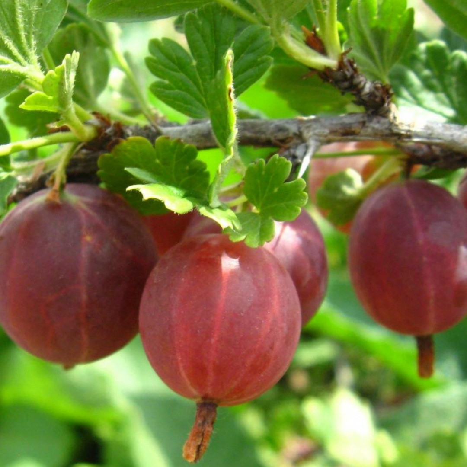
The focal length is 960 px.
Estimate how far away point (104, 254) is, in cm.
12.8
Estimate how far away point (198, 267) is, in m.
0.119
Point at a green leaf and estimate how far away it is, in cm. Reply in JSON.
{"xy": [206, 59], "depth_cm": 12.7}
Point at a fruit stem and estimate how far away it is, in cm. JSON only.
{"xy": [200, 432], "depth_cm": 11.8}
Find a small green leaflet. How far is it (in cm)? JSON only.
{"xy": [222, 123], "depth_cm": 11.8}
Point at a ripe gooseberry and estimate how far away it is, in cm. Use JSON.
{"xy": [218, 325], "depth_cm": 11.6}
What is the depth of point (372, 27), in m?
0.134
